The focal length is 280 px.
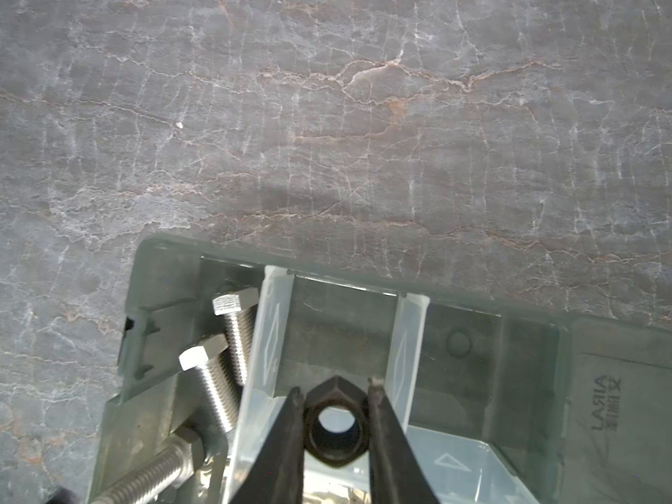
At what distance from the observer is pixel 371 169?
175 millimetres

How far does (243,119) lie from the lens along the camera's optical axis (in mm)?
181

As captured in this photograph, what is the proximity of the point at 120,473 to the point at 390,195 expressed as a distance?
193 mm

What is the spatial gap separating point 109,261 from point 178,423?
10.4 centimetres

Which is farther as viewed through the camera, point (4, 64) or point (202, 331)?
point (4, 64)

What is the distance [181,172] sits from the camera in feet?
0.592

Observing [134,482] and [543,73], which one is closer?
[134,482]

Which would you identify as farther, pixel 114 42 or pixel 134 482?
pixel 114 42

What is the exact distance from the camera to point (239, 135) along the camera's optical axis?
0.180 metres

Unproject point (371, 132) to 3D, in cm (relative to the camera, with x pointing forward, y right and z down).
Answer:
(17.6, 2.2, -7.0)

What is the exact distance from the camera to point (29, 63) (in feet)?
0.624

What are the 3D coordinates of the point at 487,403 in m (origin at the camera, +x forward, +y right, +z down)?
(0.162, 0.085, 0.079)

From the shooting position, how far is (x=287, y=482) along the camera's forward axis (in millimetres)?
72

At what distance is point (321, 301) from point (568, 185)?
160mm

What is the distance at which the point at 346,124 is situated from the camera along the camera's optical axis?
177 millimetres

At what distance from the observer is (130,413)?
0.136 meters

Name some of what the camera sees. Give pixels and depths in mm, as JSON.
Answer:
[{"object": "black nut", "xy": [332, 392], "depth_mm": 90}]

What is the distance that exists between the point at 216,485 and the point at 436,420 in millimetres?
131
